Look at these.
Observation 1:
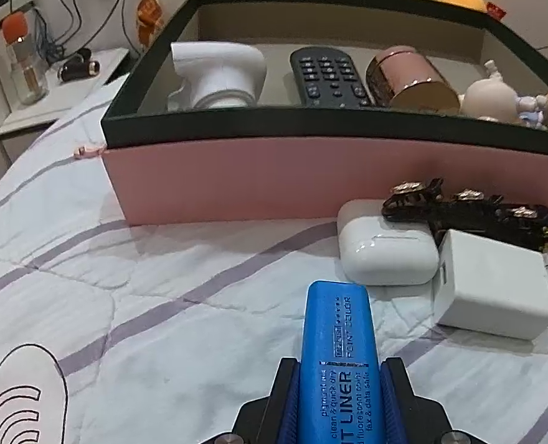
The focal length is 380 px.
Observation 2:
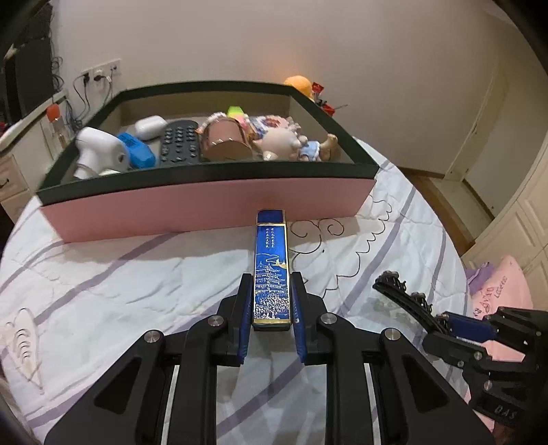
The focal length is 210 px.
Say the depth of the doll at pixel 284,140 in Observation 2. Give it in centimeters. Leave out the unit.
19.2

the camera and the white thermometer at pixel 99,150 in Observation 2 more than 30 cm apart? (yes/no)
No

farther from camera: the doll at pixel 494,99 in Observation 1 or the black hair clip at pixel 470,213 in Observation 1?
doll

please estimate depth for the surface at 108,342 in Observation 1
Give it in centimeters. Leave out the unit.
13.8

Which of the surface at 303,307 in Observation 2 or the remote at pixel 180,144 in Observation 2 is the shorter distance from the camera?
surface at 303,307 in Observation 2

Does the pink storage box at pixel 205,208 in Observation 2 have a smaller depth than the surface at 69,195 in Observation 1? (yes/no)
Yes

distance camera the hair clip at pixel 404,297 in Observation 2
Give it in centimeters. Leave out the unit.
11.7

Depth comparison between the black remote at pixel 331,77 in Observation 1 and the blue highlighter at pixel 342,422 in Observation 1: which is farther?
black remote

